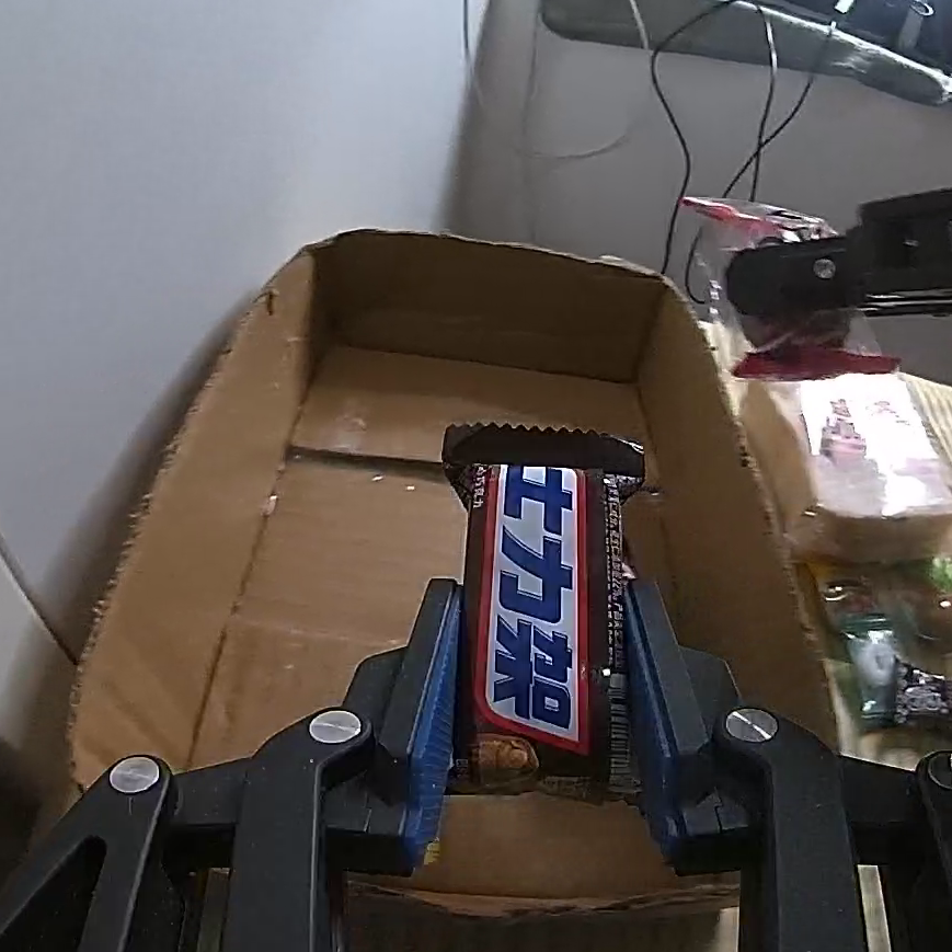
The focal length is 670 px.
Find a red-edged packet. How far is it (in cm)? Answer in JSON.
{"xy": [540, 713], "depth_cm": 9.5}
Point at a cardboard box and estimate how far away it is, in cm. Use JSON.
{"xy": [302, 516], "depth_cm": 23.5}
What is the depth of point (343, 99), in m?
0.31
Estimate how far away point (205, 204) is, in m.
0.21
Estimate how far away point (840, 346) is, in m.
0.17
